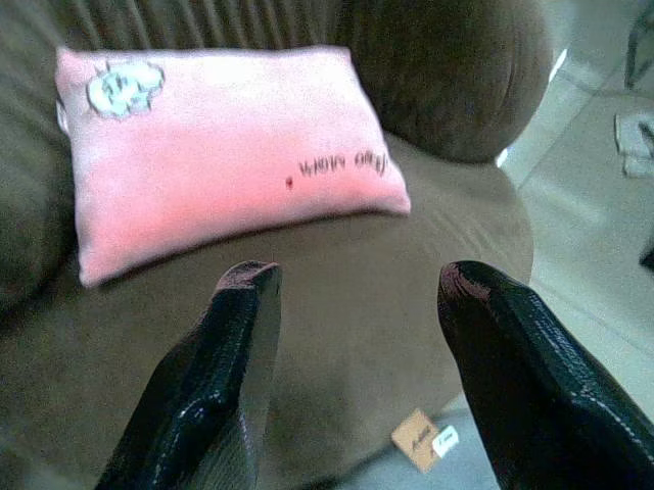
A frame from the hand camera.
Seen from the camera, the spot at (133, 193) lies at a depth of 43 centimeters.
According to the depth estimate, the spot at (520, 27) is 53 centimeters from the camera.
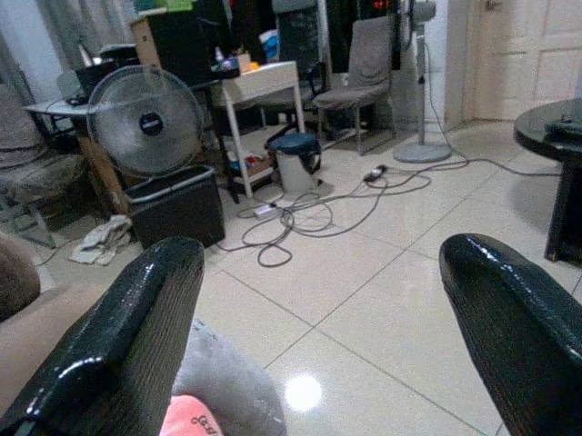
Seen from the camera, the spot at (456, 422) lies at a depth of 85 centimeters.
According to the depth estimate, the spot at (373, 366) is 101 centimeters from the camera.
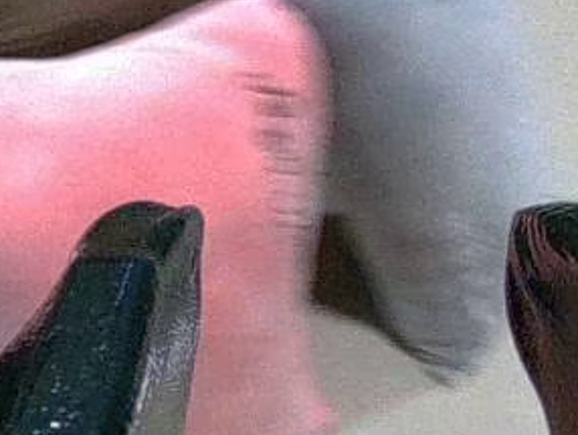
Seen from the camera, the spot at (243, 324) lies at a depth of 47 centimeters.
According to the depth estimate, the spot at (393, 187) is 55 centimeters from the camera.
